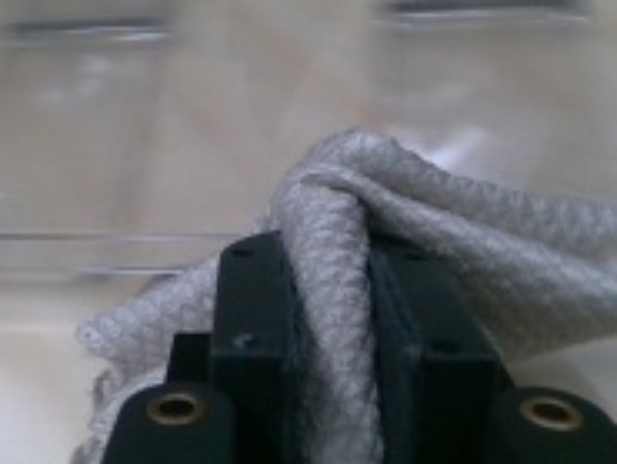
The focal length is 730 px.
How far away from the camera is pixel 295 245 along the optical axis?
99mm

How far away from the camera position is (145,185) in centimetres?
15.9

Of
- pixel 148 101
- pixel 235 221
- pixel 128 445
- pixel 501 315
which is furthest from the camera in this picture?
pixel 148 101

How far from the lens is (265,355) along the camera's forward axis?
0.073 metres

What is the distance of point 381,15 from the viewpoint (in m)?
0.191

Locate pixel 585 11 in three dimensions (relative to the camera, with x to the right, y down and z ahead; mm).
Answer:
(69, -55, 188)

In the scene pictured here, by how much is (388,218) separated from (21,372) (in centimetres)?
7.6

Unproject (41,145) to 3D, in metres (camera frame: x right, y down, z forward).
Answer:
(-0.063, -0.021, 0.167)

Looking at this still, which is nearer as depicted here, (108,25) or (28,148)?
(28,148)

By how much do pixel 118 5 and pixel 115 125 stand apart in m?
0.047

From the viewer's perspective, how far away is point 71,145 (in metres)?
0.167

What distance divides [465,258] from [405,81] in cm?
8.2

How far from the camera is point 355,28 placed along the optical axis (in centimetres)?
18.8

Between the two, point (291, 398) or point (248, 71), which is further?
point (248, 71)

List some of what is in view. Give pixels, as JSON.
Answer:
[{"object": "bunched white mesh cloth", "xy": [478, 258]}]

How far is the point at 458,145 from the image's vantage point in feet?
0.533

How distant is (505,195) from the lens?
10.9cm

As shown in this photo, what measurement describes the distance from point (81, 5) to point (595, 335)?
6.33 inches
